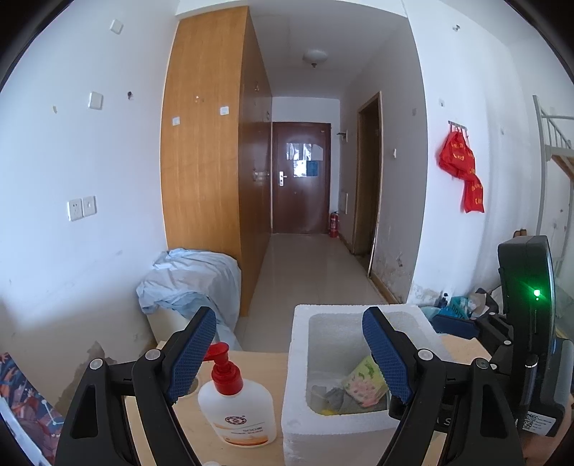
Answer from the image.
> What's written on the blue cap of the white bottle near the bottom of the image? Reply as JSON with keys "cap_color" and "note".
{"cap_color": "red", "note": "The cap is red, not blue, and no writing is readable on it."}
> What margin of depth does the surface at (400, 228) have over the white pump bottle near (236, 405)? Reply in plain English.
Roughly 1489 millimetres farther from the camera.
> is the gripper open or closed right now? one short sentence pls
The gripper is open.
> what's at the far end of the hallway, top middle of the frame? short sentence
It's a dark reddish-brown door.
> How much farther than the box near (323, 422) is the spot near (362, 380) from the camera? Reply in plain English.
It's 111 millimetres farther away.
